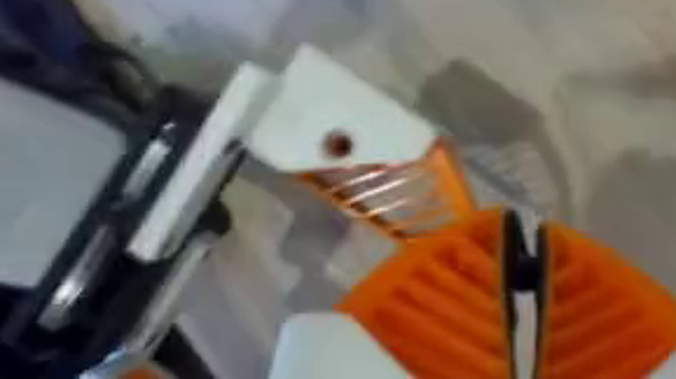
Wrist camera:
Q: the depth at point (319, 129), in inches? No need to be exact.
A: About 11 inches.
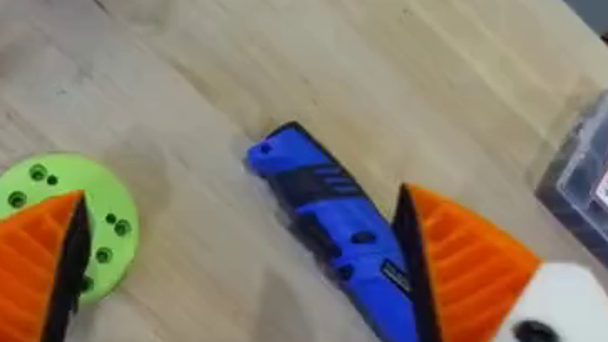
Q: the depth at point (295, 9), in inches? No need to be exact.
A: About 18 inches.
